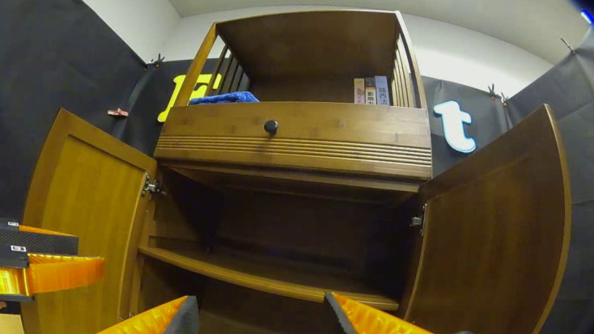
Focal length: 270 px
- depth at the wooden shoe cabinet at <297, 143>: 18.4 inches.
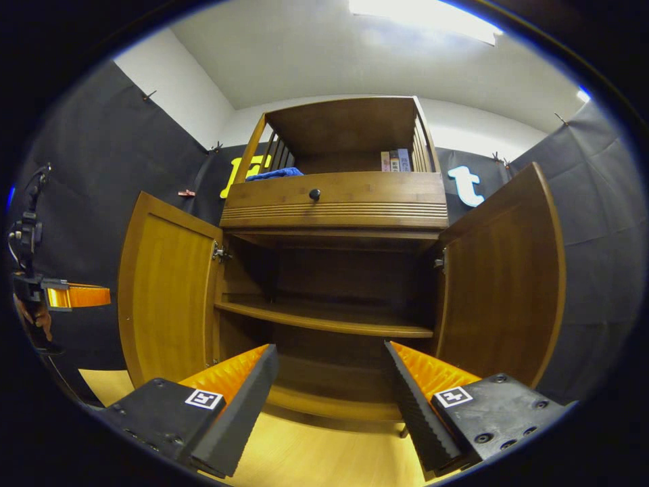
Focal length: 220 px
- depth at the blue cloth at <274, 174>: 23.7 inches.
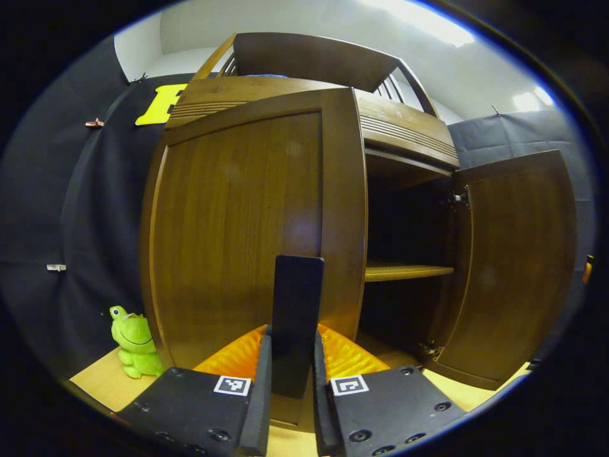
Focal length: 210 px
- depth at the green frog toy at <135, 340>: 9.7 inches.
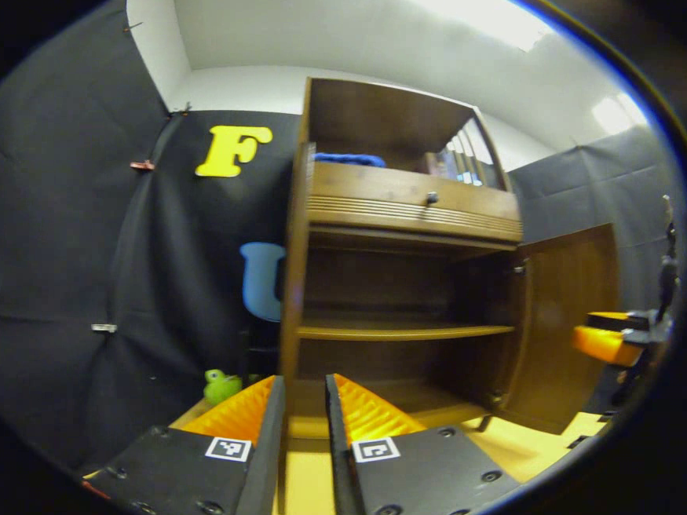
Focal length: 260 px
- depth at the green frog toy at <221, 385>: 17.9 inches.
